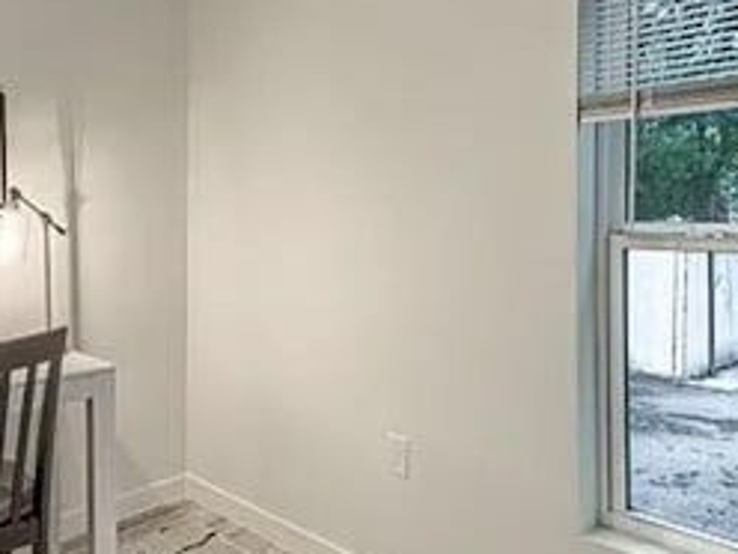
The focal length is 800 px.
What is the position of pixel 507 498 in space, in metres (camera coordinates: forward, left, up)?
(2.37, -0.35, -0.59)

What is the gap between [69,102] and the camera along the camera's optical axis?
2875 mm

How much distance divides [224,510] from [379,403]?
1.00 meters

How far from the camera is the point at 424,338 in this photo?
2515 millimetres

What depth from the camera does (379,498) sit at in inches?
107

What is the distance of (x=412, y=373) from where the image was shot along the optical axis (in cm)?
256

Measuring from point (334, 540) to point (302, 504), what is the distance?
0.60 ft

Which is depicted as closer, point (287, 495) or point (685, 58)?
point (685, 58)

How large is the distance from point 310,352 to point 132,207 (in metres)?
0.95

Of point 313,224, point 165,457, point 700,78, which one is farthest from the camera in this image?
point 165,457

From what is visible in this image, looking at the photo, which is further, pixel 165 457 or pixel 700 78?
pixel 165 457

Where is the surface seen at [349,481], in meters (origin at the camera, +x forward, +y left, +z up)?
(2.80, 0.09, -0.66)

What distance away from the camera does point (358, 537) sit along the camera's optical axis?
2.79 m

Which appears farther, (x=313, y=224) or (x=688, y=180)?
(x=313, y=224)

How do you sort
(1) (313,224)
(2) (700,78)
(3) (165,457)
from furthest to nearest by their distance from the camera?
(3) (165,457) → (1) (313,224) → (2) (700,78)

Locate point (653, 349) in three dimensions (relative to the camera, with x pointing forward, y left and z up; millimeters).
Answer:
(2235, -698, -169)

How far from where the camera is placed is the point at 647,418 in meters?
2.27

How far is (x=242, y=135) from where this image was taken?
120 inches

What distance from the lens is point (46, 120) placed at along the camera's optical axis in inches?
111

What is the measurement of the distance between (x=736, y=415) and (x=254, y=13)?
2.02m

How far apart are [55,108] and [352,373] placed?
1.46 metres

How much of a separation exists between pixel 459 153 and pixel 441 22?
393 millimetres

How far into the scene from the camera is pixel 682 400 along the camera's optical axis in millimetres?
2222
